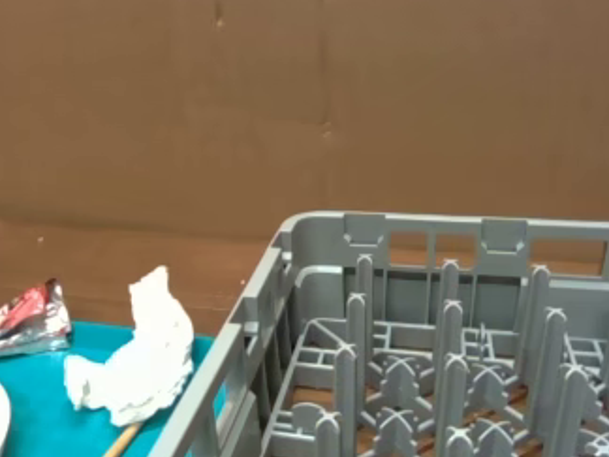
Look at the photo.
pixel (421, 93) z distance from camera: 56.4 cm
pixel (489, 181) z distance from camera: 57.7 cm
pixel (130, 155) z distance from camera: 66.8 cm
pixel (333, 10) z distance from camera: 55.7 cm
